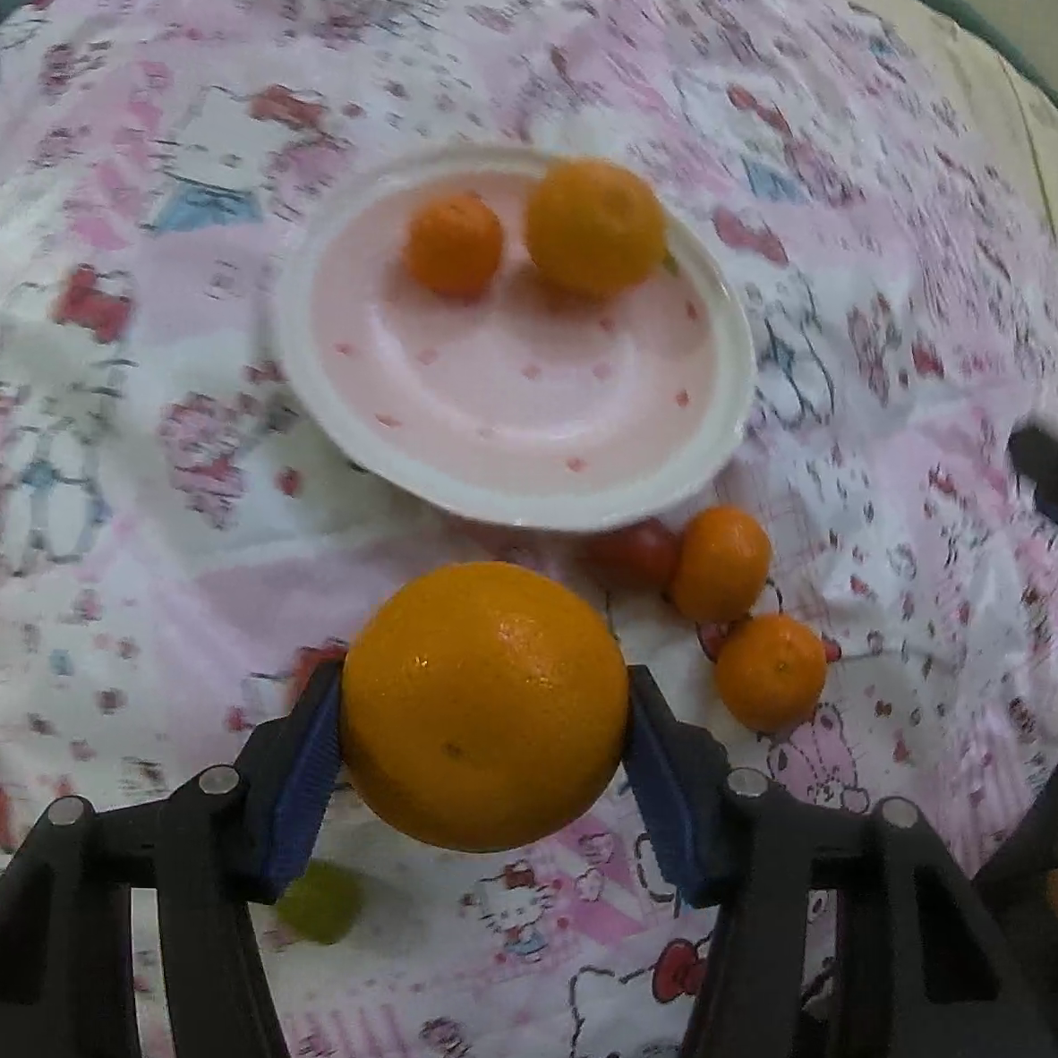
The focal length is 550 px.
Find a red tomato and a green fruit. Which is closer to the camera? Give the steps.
Red tomato: pixel (644, 550), depth ≈ 18.7 cm
Green fruit: pixel (322, 899), depth ≈ 13.8 cm
Comparison: 13.8 < 18.7
Closer to the camera: green fruit
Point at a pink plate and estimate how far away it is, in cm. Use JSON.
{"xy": [524, 379], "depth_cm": 21.8}
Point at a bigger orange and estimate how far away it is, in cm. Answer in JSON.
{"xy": [593, 227], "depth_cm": 19.0}
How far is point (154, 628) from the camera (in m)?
0.162
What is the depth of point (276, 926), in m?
0.148
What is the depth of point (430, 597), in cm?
10.3
